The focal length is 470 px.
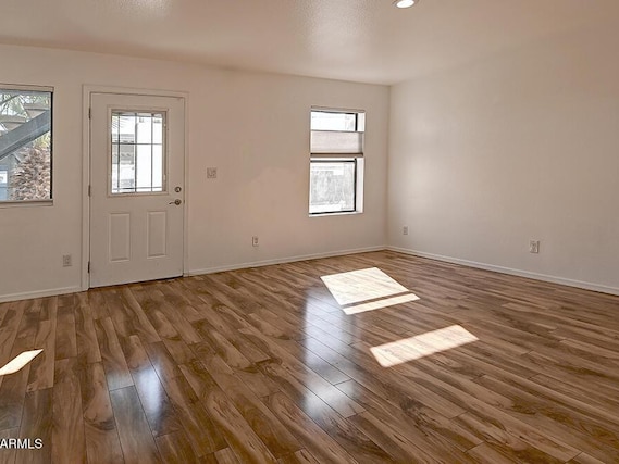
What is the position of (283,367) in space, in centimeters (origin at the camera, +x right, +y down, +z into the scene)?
(-16, 85, 293)

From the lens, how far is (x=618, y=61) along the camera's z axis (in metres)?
4.39

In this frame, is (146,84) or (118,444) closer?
(118,444)

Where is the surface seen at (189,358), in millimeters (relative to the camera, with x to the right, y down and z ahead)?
(-787, 831, 3102)

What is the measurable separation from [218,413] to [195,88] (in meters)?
4.05

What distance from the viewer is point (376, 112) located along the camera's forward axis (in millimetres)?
6998

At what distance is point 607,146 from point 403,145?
9.35 feet

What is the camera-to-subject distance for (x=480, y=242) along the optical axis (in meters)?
5.86

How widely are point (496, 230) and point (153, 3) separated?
436 centimetres

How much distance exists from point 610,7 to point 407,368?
344cm

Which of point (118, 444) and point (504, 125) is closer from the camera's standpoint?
point (118, 444)

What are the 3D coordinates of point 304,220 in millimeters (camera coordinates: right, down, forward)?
(-74, -164, 6450)

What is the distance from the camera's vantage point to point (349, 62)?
550 cm

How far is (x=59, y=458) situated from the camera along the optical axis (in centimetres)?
200

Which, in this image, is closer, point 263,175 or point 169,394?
point 169,394

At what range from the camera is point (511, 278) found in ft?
17.4

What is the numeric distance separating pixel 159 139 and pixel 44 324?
2.32 metres

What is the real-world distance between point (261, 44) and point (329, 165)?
2.47 metres

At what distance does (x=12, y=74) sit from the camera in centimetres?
443

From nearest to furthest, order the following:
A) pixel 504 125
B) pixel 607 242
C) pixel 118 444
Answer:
pixel 118 444, pixel 607 242, pixel 504 125

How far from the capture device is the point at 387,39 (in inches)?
180

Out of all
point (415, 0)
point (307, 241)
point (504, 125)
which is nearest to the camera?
point (415, 0)

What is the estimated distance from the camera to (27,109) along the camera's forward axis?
15.0ft
